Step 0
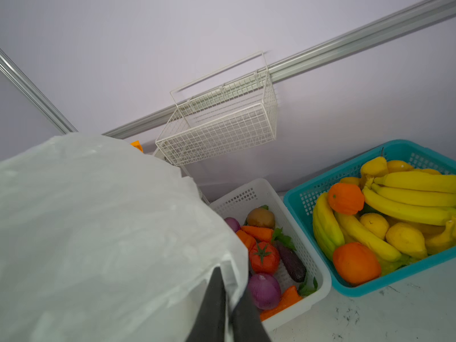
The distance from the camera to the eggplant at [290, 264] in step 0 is 46.0 centimeters.
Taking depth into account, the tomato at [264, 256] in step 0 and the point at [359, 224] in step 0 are 22.1 centimeters apart.
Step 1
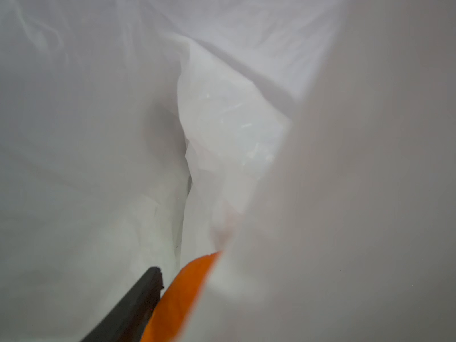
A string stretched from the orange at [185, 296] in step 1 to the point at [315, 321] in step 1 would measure 4.5 centimeters.
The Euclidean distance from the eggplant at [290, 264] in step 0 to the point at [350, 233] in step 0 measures 14.7 centimeters.
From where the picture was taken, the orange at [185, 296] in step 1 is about 5.8 centimeters away.
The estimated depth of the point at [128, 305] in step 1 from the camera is 6.9 centimeters.
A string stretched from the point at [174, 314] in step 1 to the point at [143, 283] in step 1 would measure 2.1 centimeters.
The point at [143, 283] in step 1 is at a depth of 7.9 centimeters.
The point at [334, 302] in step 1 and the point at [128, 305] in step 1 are 9.8 centimeters apart.
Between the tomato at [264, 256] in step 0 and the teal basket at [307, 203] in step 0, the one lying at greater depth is the teal basket.
